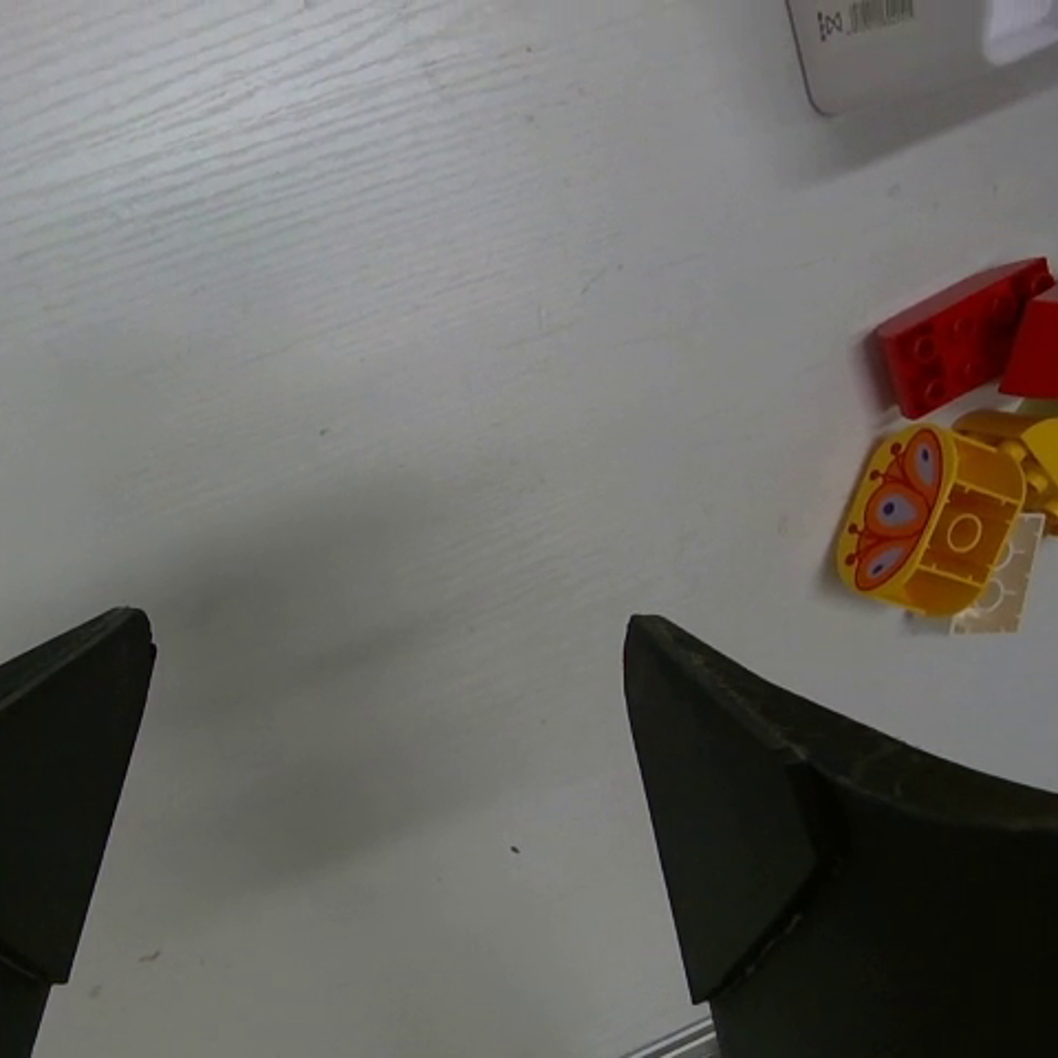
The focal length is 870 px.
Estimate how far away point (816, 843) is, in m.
0.08
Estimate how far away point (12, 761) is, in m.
0.10
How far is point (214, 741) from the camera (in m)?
0.30
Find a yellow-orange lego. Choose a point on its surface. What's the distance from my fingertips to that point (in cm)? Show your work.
Where the fingertips would meet: at (382, 635), depth ≈ 14.9 cm
Yellow-orange lego: at (937, 505), depth ≈ 28.1 cm
Ahead = object depth - fingertip depth = 28.1 - 14.9 = 13.2 cm
Right of the fingertips ≈ 17.7 cm
Down from the fingertips ≈ -2.7 cm
Straight-line distance = sqrt(ahead^2 + right^2 + down^2) = sqrt(13.2^2 + 17.7^2 + (-2.7)^2) = 22.2 cm
